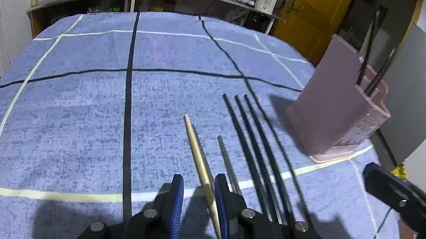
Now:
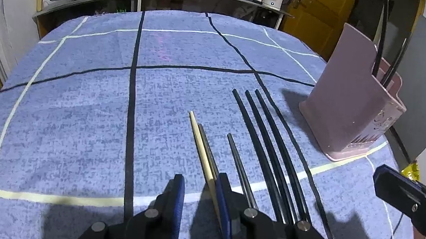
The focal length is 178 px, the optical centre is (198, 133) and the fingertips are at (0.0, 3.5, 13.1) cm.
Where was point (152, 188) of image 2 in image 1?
[149, 185]
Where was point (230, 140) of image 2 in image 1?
[221, 142]
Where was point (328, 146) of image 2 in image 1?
[312, 149]
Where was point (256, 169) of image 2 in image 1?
[244, 169]
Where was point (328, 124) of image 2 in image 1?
[313, 128]
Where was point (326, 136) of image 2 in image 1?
[311, 139]
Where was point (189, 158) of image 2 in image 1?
[182, 158]
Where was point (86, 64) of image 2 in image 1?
[83, 65]
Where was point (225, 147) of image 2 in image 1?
[215, 148]
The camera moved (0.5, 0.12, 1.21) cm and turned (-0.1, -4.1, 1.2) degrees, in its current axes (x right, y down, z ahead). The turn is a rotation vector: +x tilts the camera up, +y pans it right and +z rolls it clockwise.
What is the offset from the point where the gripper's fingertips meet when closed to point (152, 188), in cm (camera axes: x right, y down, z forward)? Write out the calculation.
In image 1: (149, 185)
Lens distortion: too large to triangulate
Estimated depth ≈ 12.0 cm
Right of the camera ≈ -3.2 cm
Down from the camera ≈ 3.9 cm
Offset = (right, down, depth) − fingertips = (-3.2, 3.9, 12.0) − (0.0, 3.5, 13.1) = (-3.2, 0.4, -1.1) cm
If I closed now, would that point be between the fingertips? maybe
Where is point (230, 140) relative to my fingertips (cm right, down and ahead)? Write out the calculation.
In image 1: (221, 142)
Lens distortion: small
Without the rotation = (221, 142) rotated by (0.1, 4.1, -1.2) degrees = (234, 141)
Shift in x = 234 − 230 = 4 px, too small to triangulate
Estimated depth ≈ 15.6 cm
Right of the camera = (x − centre x) × depth / focal length = (230 − 198) × 15.6 / 178 = 2.8 cm
Down from the camera = (y − centre y) × depth / focal length = (140 − 133) × 15.6 / 178 = 0.6 cm
Offset = (right, down, depth) − fingertips = (2.8, 0.6, 15.6) − (0.0, 3.5, 13.1) = (2.8, -2.9, 2.5) cm
If I closed now, would that point be between the fingertips? no
